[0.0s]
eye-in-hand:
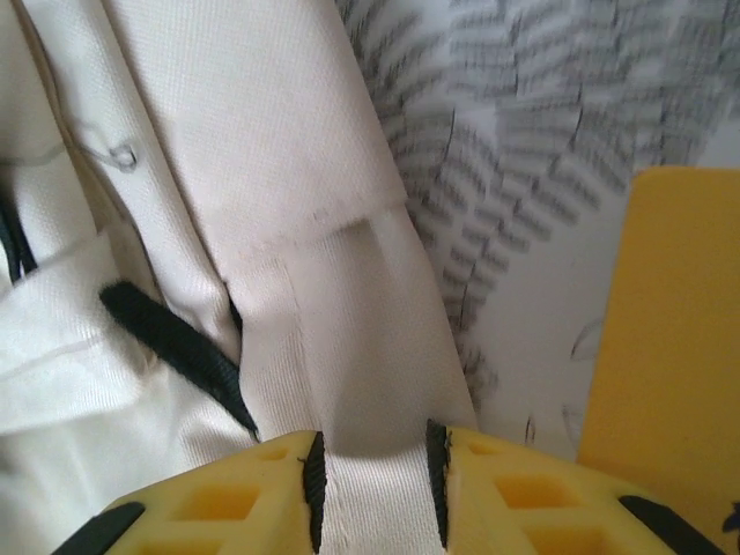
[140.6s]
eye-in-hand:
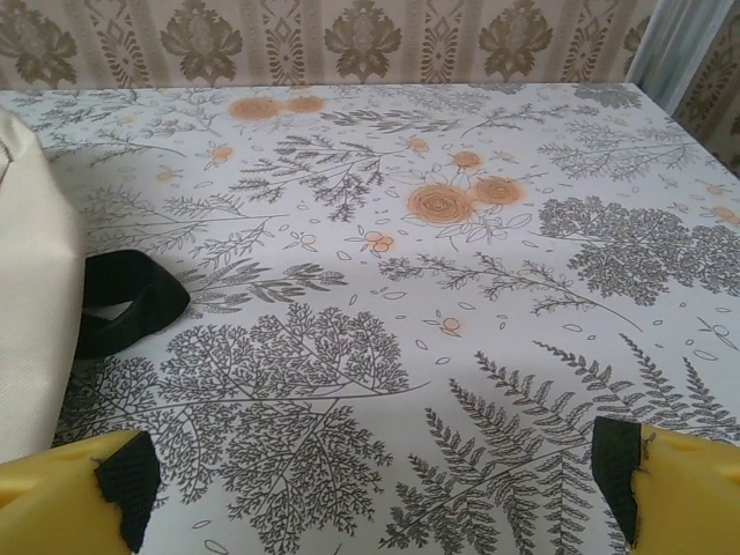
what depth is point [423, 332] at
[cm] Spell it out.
twenty-one centimetres

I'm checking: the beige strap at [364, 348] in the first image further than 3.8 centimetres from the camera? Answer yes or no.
yes

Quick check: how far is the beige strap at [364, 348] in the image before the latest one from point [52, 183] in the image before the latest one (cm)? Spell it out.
seven centimetres

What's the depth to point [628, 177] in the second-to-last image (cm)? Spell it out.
eight centimetres

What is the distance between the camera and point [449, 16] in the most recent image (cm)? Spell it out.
forty centimetres

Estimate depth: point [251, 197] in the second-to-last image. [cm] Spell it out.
nine centimetres

